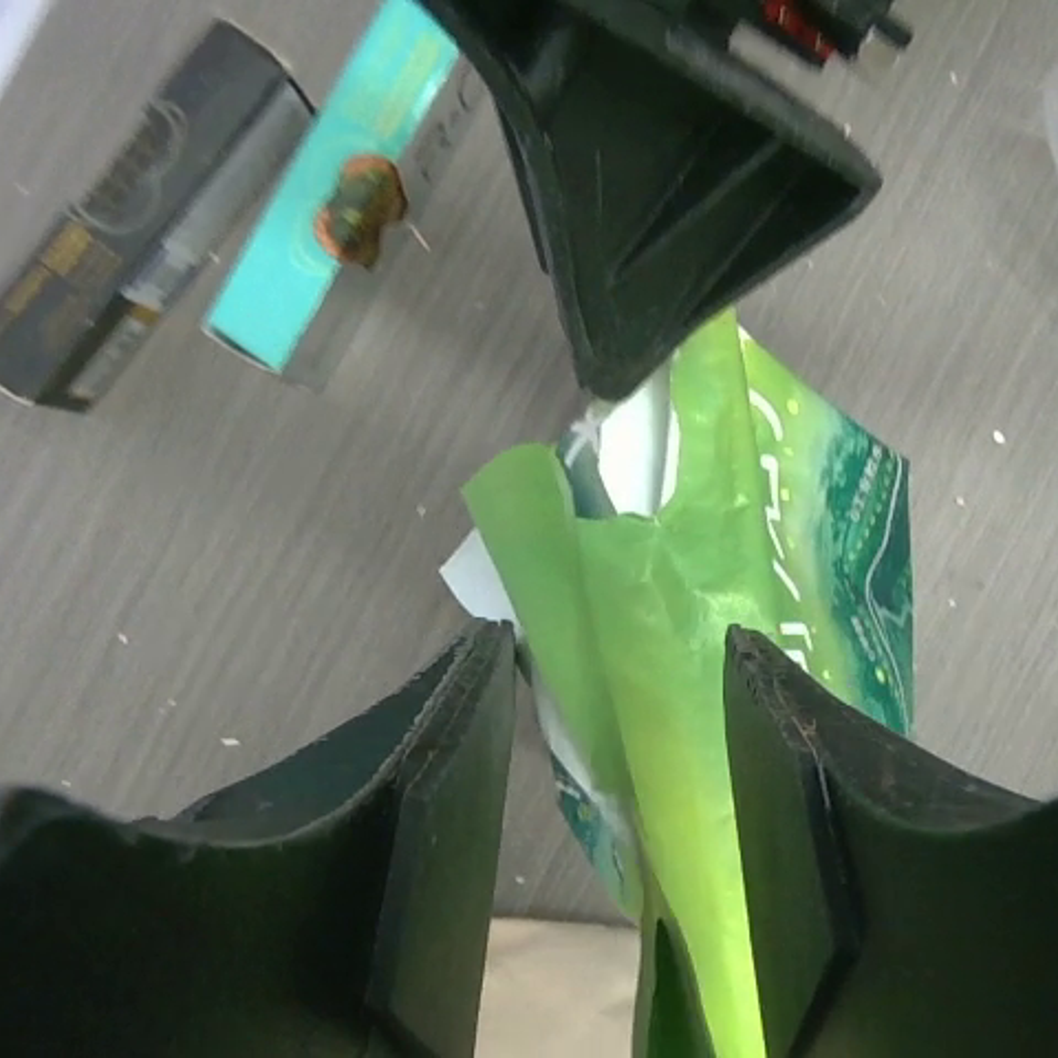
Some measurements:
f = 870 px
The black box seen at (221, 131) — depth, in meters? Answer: 0.37
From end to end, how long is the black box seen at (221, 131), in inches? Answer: 7
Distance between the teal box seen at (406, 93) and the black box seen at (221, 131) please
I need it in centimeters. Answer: 8
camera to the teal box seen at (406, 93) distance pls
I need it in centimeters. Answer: 37
